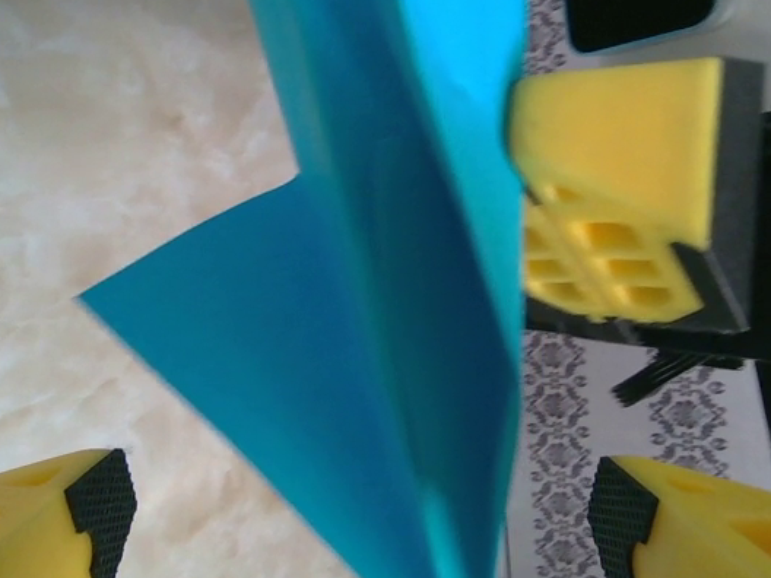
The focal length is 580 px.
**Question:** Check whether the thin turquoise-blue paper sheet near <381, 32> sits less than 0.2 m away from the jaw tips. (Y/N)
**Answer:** Y

